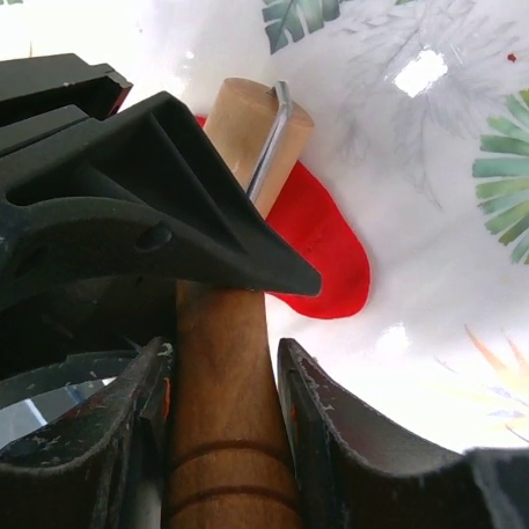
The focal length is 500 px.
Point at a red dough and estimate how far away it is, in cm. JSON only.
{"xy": [324, 247], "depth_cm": 23.4}
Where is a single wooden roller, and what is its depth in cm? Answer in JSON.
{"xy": [221, 382], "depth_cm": 11.6}
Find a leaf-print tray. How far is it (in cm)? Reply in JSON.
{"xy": [470, 300], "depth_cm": 20.8}
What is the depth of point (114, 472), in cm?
7.0
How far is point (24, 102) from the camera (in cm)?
10.4
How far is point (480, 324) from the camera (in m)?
0.21
